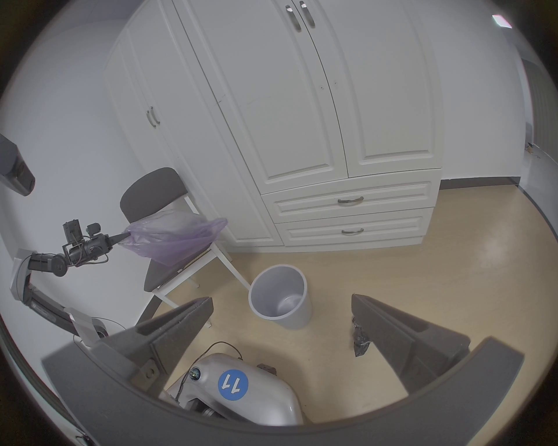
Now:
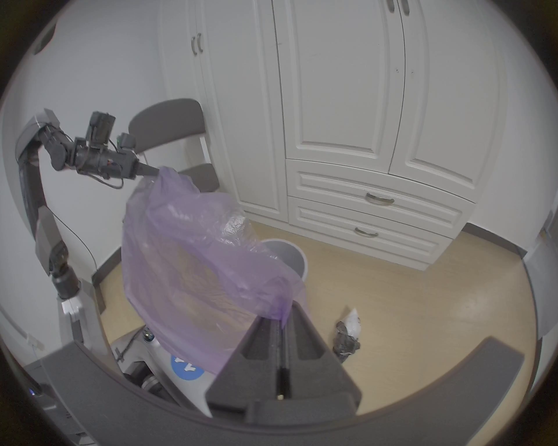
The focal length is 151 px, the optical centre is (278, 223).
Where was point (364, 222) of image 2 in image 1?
[347, 223]
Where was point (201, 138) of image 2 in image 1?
[186, 197]
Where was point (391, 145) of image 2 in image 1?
[341, 153]
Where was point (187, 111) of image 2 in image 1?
[164, 179]
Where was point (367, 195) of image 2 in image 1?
[339, 201]
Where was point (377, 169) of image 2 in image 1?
[338, 177]
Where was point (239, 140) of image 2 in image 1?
[217, 191]
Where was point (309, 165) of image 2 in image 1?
[281, 194]
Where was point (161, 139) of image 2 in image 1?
[152, 210]
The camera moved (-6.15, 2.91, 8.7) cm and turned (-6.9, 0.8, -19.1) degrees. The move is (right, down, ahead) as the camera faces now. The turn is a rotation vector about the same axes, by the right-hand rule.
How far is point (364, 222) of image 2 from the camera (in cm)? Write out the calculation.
Same point in image 1: (347, 223)
Lens distortion: too large to triangulate
Depth ≈ 60.6 cm
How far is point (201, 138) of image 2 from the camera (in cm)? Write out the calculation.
Same point in image 1: (186, 197)
Lens distortion: too large to triangulate
Depth ≈ 66.4 cm
